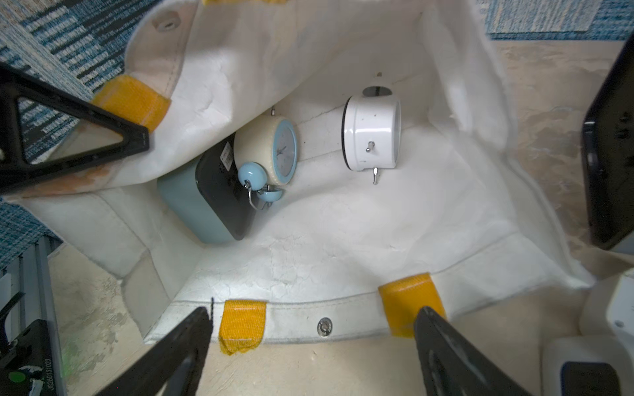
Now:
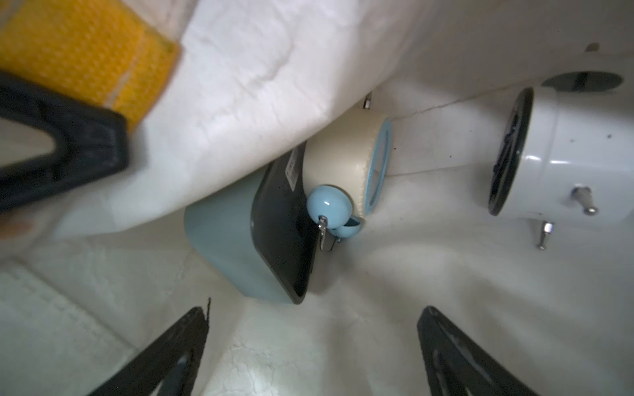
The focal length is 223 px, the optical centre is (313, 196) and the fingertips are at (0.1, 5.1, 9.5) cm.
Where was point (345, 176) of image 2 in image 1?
[259, 155]
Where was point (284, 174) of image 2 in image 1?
[219, 159]
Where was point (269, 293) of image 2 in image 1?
[219, 235]
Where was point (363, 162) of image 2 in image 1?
[269, 145]
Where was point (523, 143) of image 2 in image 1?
[344, 123]
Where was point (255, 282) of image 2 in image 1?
[208, 226]
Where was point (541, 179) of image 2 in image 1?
[355, 141]
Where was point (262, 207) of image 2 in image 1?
[203, 174]
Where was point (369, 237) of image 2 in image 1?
[287, 198]
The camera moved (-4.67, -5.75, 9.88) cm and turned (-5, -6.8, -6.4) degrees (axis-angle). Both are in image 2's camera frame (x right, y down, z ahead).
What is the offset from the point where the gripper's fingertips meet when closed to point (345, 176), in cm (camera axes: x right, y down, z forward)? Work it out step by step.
Match in image 1: (259, 155)
Lens distortion: small
Without the rotation = (259, 155) rotated by (5, 6.8, 6.4) degrees = (291, 131)
Shift in x = 291 - 345 = -54 px
Pixels from centre = 291 - 313 = -22 px
Depth = (focal length × move right - pixels from centre × move ahead) / shift = (223 × (-4.67) - (-22) × 9.88) / (-54) = (-1041.41 - (-217.36)) / (-54) = -824.05 / (-54) = 15.3 cm
Right of the camera ≈ 2.2 cm
Down from the camera ≈ -1.2 cm
From the fingertips = (right, down, depth) - fingertips = (2.2, -1.2, 15.3) - (0.1, 5.1, 9.5) = (2.1, -6.3, 5.8) cm
Between the fingers? no
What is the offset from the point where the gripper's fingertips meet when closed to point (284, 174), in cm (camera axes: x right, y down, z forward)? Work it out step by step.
Match in image 1: (219, 159)
Lens distortion: small, but non-square pixels can throw off triangulation
Depth by eye ≈ 13.9 cm
Right of the camera = (x - centre x) × depth / focal length = (284 - 313) × 13.9 / 223 = -1.8 cm
Down from the camera = (y - centre y) × depth / focal length = (174 - 196) × 13.9 / 223 = -1.4 cm
From the fingertips = (right, down, depth) - fingertips = (-1.8, -1.4, 13.9) - (0.1, 5.1, 9.5) = (-1.9, -6.5, 4.4) cm
Between the fingers? no
